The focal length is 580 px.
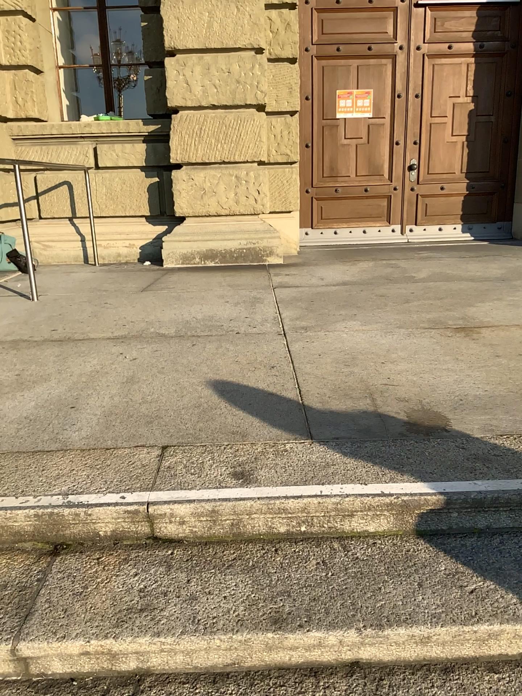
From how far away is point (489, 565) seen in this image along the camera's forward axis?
1465 mm

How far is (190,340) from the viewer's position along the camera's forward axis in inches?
122

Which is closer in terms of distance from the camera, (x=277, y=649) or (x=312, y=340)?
(x=277, y=649)

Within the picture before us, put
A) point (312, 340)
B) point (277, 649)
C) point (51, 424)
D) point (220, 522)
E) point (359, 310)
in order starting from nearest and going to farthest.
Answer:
point (277, 649) < point (220, 522) < point (51, 424) < point (312, 340) < point (359, 310)

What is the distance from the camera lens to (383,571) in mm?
1451

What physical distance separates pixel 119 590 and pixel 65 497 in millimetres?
314

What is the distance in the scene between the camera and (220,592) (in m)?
1.39

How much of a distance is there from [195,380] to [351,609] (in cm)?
132

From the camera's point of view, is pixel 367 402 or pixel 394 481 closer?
pixel 394 481

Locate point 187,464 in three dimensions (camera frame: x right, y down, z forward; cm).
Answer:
(-22, 37, 173)

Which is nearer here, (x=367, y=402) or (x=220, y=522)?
(x=220, y=522)

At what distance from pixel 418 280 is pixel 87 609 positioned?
3646 mm

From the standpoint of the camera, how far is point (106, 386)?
2443 millimetres

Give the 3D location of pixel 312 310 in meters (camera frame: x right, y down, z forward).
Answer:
(0.34, -0.19, 3.68)

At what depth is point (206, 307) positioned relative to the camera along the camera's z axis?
381 cm

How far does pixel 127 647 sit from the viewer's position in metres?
1.26

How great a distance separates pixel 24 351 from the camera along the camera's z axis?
2992mm

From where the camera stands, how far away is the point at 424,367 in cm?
256

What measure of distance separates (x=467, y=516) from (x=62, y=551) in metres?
1.12

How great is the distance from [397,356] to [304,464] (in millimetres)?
1175

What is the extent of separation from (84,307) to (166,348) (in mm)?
1233

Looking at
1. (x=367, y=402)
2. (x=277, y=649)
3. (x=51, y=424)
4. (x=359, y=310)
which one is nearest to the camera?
(x=277, y=649)

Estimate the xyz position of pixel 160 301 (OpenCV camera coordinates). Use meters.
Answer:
(-0.69, -0.27, 4.02)
